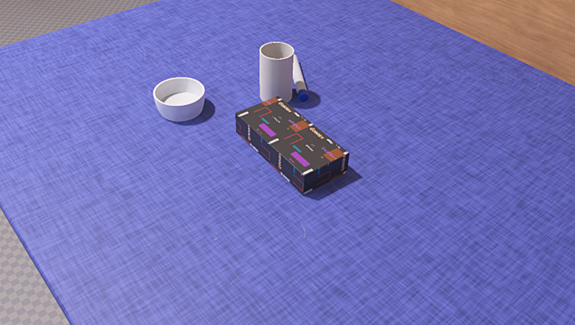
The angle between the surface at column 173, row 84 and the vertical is 4 degrees.
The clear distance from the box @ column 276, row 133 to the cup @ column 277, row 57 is 2.6 cm.
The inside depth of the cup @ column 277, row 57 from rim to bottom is 7.7 cm.
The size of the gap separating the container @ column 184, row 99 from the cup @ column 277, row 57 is 8.8 cm.
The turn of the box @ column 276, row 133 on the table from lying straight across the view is 53 degrees.
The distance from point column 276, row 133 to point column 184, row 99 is 18.3 cm.
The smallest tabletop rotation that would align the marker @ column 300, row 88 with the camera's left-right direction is 82 degrees.
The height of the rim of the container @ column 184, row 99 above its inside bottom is 2.4 cm.
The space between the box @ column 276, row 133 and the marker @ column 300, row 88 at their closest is 4.7 cm.
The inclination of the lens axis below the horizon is 42 degrees.
